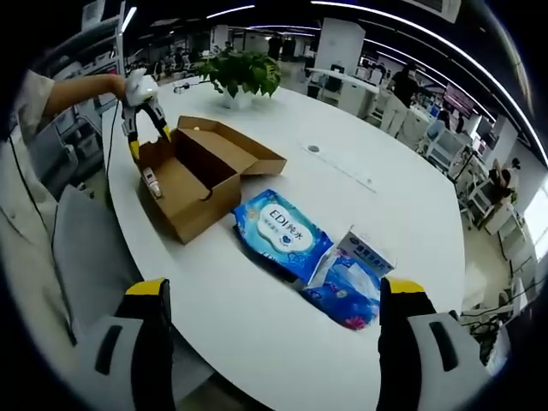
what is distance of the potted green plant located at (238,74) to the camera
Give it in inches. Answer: The camera is 23.4 inches from the potted green plant located at (238,74).
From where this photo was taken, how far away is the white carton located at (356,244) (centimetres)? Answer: 30.3 centimetres, roughly.
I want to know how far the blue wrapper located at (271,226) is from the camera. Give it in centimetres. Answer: The depth is 31.9 centimetres.
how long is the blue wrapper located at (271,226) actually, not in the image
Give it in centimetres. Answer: I'd guess 17.2 centimetres.
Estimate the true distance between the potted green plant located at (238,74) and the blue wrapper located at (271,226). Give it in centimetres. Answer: Approximately 64.4 centimetres.
